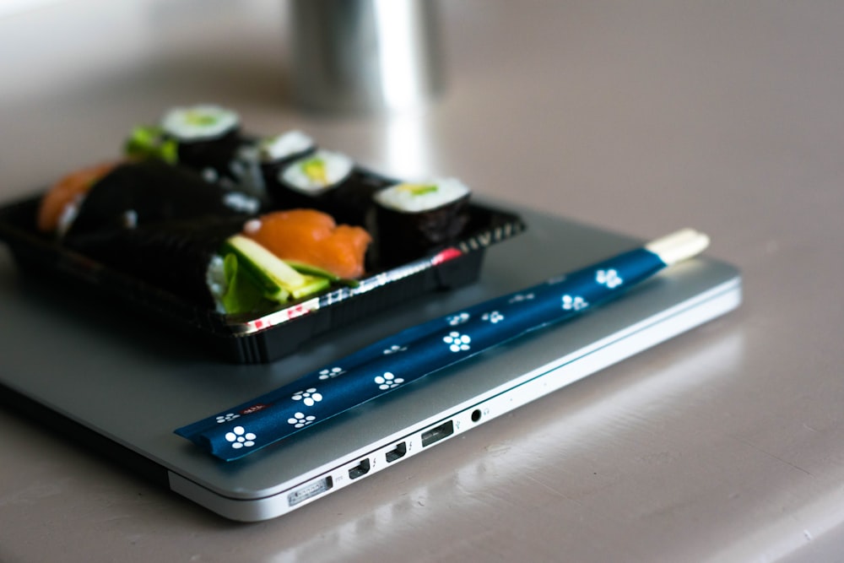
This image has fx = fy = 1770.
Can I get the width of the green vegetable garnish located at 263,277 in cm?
2.1 centimetres.
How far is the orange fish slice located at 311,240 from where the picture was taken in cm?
62.3 centimetres.
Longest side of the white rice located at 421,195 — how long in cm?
3.4 centimetres.
